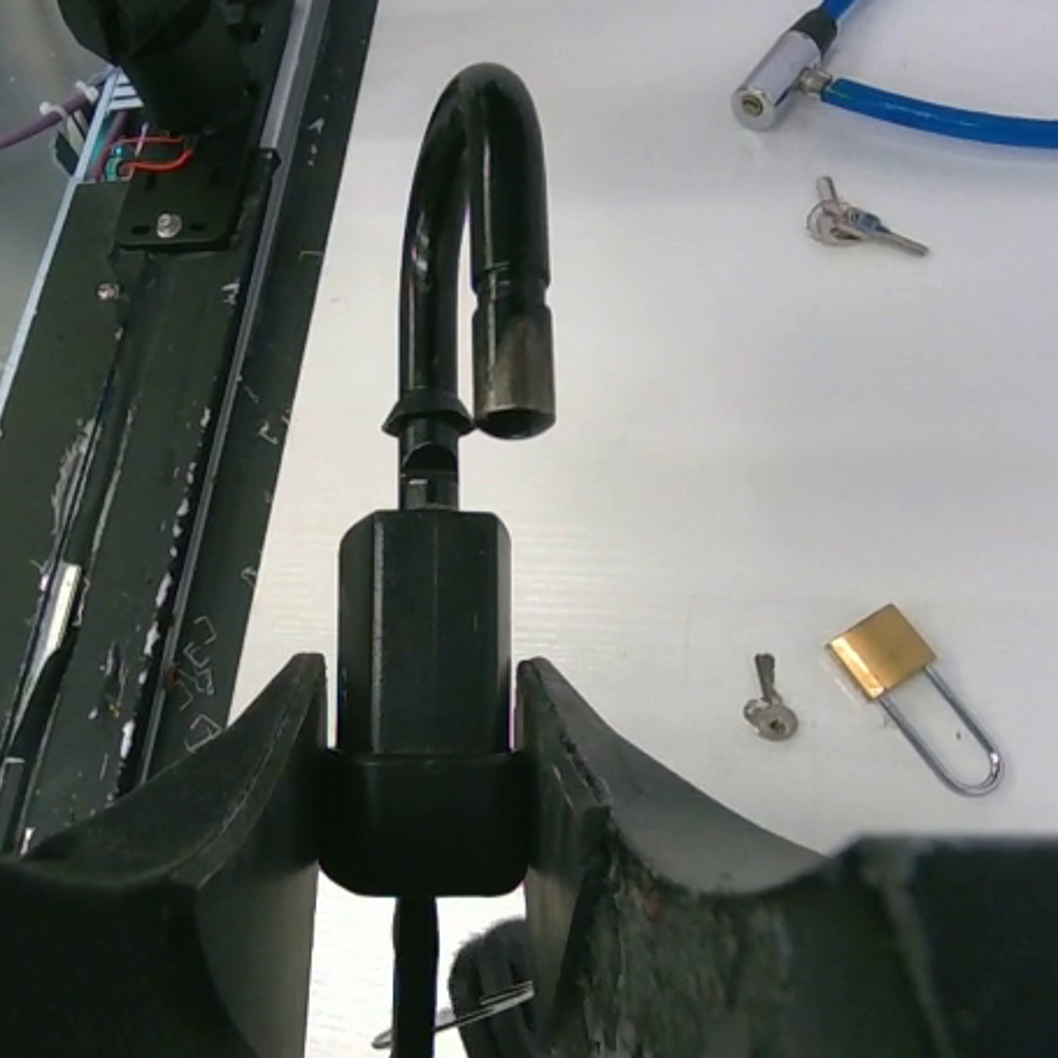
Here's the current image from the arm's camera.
estimated width of the smaller brass padlock: 2.5 cm
the smaller brass padlock camera distance: 33.9 cm
object length the smaller brass padlock: 7.3 cm
camera range to the small key @ (775,721): 34.7 cm
